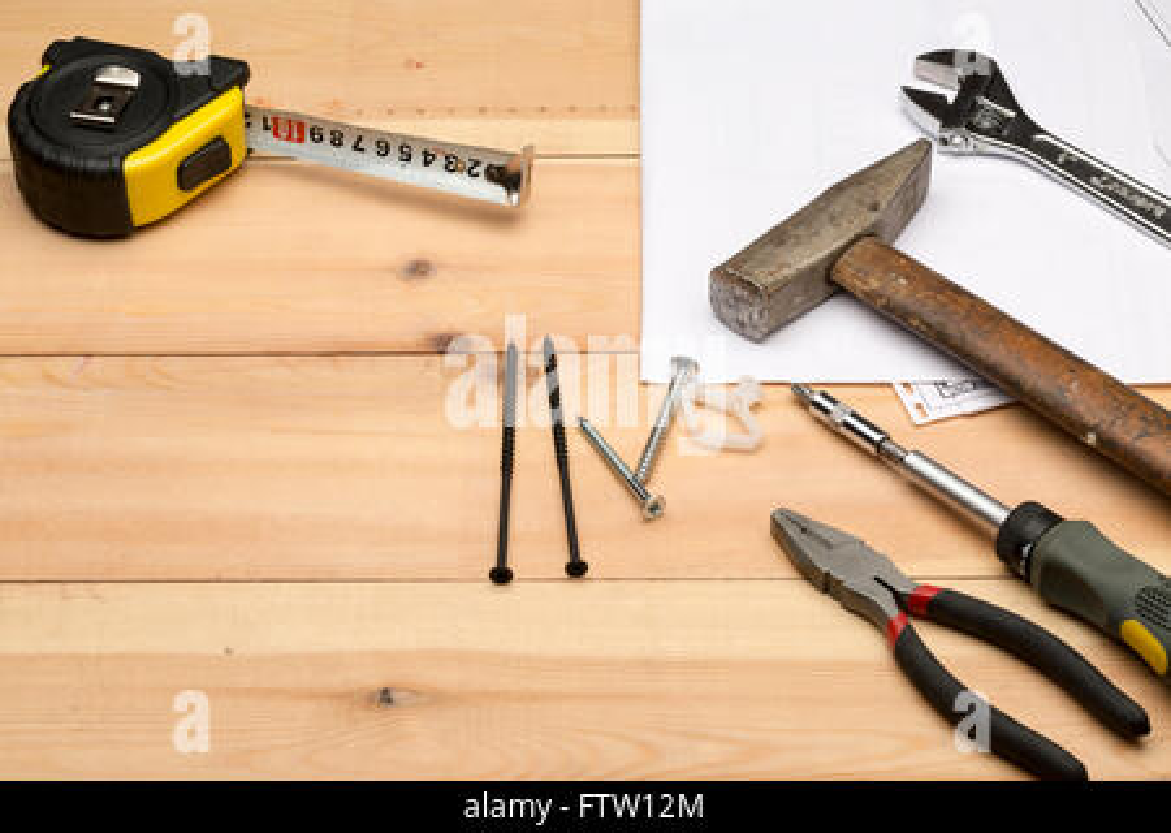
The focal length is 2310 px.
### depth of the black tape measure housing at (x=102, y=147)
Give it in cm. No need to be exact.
Roughly 86 cm.

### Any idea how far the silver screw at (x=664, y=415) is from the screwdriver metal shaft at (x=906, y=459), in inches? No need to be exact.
Roughly 4 in.

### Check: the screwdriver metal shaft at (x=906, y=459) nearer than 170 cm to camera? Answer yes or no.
Yes.

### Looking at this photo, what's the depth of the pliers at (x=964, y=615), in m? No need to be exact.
Roughly 0.75 m.

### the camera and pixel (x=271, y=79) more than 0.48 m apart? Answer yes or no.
Yes.

